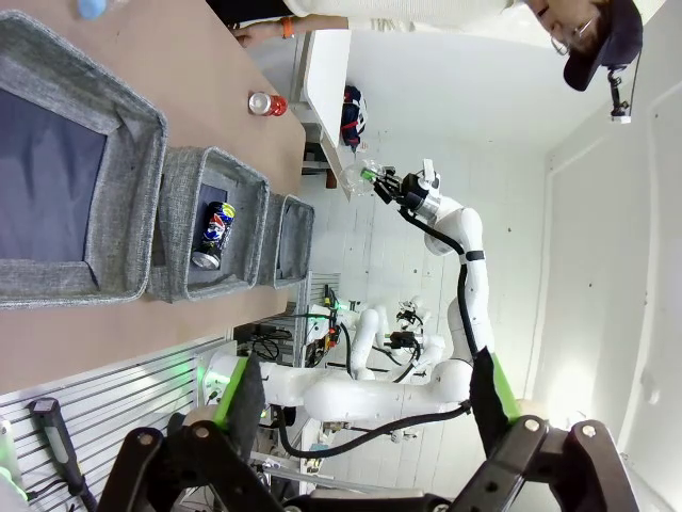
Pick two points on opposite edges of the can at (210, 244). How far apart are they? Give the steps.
Physical span: about 12.1 cm
Opposite edges: (203, 268), (224, 202)
Span in the image = sqrt((224 - 203)^2 + (268 - 202)^2) = 69 px
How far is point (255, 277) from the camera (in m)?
0.762
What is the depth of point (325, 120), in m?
1.516
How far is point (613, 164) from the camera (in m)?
2.084
